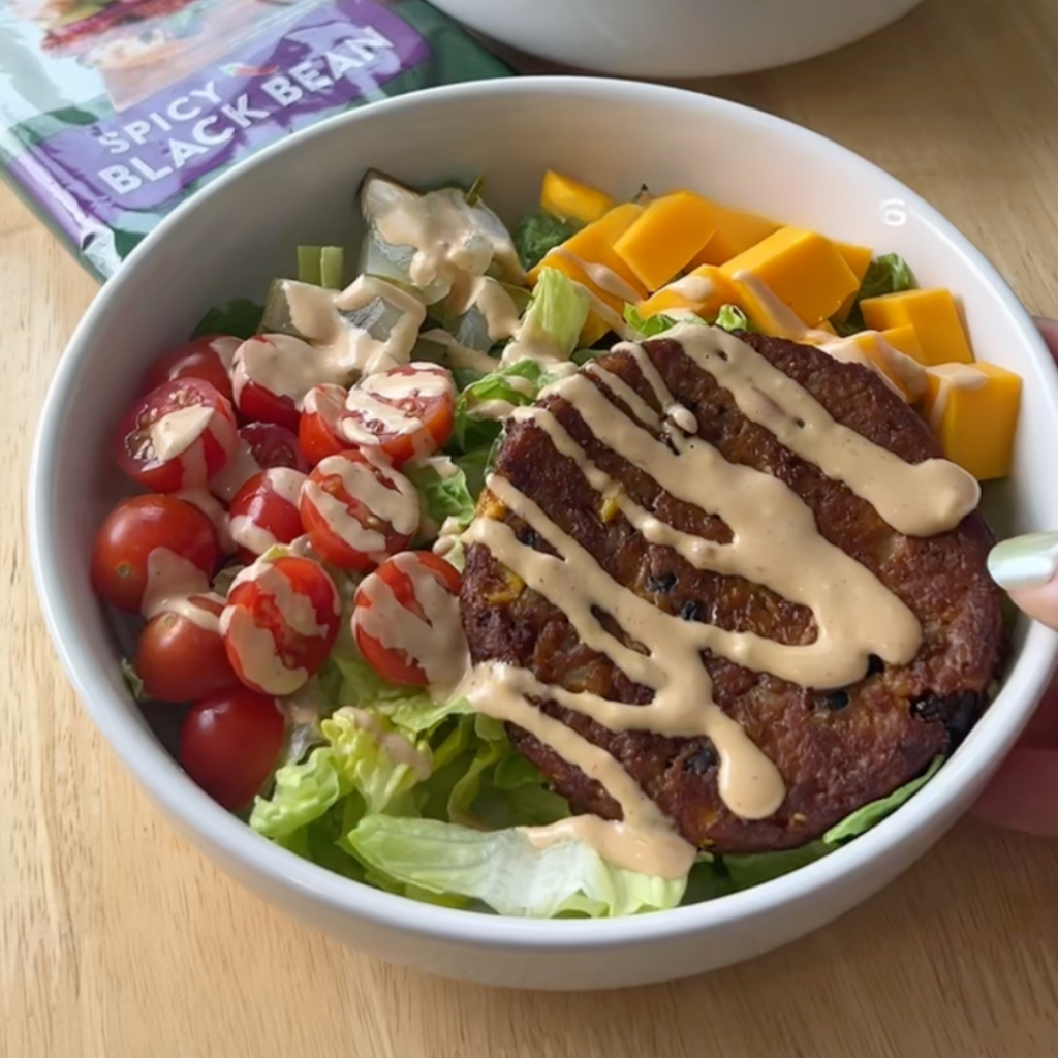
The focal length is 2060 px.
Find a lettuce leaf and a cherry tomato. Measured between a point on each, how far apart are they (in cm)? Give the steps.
Lettuce leaf: pixel (507, 870), depth ≈ 34.0 cm
Cherry tomato: pixel (280, 623), depth ≈ 35.8 cm
Difference across the image ≈ 5.6 cm
Depth difference = 35.8 − 34.0 = 1.8 cm
Total distance = √(difference across the image² + depth difference²) = √(5.6² + 1.8²) = 5.9 cm
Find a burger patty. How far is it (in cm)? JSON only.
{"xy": [766, 707], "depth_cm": 34.3}
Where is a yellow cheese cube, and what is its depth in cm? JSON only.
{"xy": [798, 272], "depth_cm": 40.1}
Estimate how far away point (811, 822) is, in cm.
33.5
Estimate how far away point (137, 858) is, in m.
0.367
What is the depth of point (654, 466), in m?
0.364
